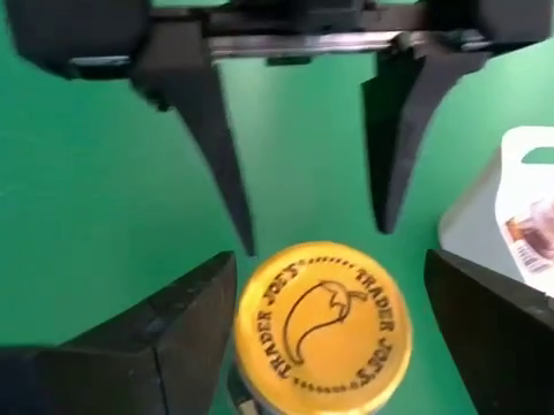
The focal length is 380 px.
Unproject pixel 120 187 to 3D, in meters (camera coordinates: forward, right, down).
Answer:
(0.229, -0.093, -0.012)

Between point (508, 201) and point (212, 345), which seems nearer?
point (212, 345)

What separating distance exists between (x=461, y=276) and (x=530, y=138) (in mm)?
165

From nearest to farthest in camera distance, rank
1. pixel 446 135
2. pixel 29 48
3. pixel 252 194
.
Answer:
pixel 29 48 < pixel 252 194 < pixel 446 135

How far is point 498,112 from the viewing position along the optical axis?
345 mm

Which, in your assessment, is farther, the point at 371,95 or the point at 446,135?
the point at 446,135

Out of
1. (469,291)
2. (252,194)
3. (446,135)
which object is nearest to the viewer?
(469,291)

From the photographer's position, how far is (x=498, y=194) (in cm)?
18.9

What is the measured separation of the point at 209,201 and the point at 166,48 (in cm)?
12.7

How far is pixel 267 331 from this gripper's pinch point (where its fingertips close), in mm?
26

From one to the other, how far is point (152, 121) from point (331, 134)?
0.13m

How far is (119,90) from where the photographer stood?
0.883 feet

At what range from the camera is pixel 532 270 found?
23.0 centimetres

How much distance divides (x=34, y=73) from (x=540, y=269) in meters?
0.36

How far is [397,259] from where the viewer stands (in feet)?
0.78

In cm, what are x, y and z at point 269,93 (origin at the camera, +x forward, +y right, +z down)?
(29.8, -0.6, -9.0)

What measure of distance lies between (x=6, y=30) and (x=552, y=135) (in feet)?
1.22

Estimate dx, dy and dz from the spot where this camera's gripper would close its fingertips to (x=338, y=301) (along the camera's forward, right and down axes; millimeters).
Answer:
(-12, 1, 6)

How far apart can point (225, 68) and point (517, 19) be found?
22.0 cm

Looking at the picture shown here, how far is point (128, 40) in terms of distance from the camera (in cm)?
10.8

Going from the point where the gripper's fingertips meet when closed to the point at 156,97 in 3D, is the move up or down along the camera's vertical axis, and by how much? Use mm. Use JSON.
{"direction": "up", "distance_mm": 59}

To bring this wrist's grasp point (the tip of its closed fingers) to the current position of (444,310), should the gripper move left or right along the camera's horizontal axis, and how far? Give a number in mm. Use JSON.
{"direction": "right", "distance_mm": 27}

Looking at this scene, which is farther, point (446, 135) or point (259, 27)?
point (446, 135)

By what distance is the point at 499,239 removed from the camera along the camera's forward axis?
0.19m

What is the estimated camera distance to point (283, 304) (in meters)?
0.10

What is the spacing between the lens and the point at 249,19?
0.13 meters

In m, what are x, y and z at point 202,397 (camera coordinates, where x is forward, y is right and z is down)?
(0.080, -0.016, 0.040)
